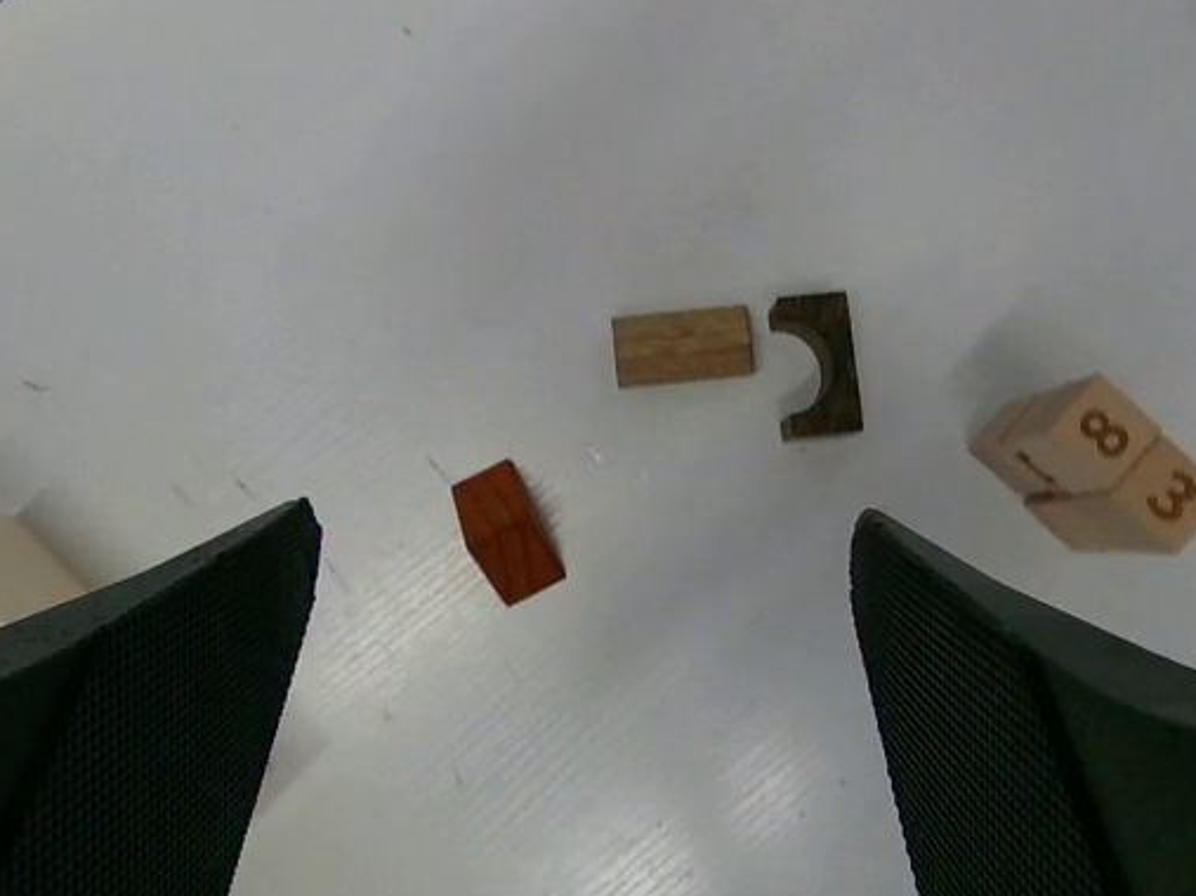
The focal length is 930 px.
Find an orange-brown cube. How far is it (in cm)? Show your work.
Pixel: (506, 531)
Endpoints: (476, 473), (536, 593)
Size in the image = √((536 - 476)² + (593 - 473)²) = 134 px
Real size ≈ 5.8 cm
Depth = focal length × real size / size in the image = 930 × 5.8 / 134 = 40.3 cm
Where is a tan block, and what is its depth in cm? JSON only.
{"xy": [685, 345], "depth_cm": 40.1}
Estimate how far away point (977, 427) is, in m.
0.407
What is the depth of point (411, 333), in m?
0.420
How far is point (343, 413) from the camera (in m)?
0.416
